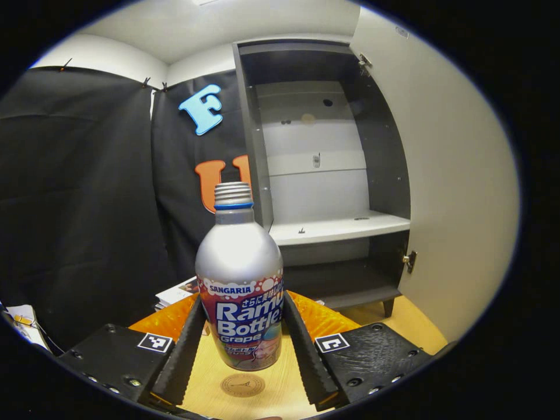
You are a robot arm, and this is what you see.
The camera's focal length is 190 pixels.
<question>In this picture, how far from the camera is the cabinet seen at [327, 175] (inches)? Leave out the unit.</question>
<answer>23.4</answer>
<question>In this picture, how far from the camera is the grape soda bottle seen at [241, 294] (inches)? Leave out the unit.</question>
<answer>3.7</answer>
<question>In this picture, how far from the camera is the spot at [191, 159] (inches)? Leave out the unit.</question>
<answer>31.8</answer>
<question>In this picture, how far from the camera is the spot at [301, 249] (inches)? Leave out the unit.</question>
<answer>23.5</answer>
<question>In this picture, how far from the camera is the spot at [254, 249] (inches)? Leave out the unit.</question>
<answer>4.1</answer>
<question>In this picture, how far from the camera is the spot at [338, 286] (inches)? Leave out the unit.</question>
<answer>17.4</answer>
